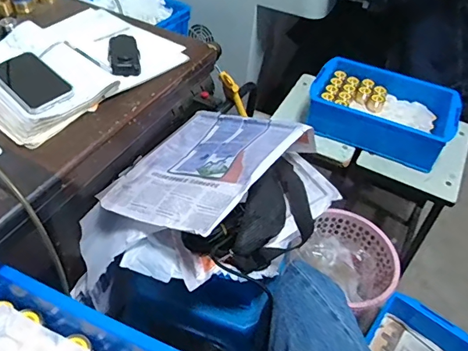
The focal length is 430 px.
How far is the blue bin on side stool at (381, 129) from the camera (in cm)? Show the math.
Opposite edges: (310, 86), (456, 135)
True size across the view ≈ 41.2 cm
Apparent size = √((456 − 310)² + (135 − 86)²) = 154 px
Depth = focal length × true size ÷ apparent size = 430 × 41.2 ÷ 154 = 115.0 cm
